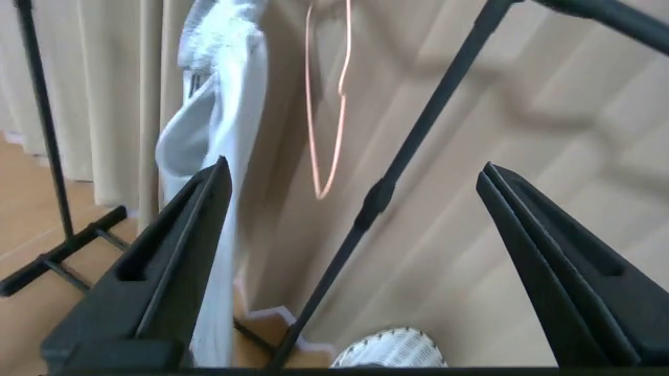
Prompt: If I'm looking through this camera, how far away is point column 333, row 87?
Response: Roughly 25.1 in from the viewpoint.

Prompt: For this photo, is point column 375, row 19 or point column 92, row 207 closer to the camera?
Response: It's point column 375, row 19.

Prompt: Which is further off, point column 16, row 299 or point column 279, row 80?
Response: That would be point column 16, row 299.

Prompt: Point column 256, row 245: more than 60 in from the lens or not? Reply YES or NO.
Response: NO

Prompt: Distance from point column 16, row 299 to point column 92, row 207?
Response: 13.0 in or so.

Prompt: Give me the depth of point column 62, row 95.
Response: Approximately 35.4 in.

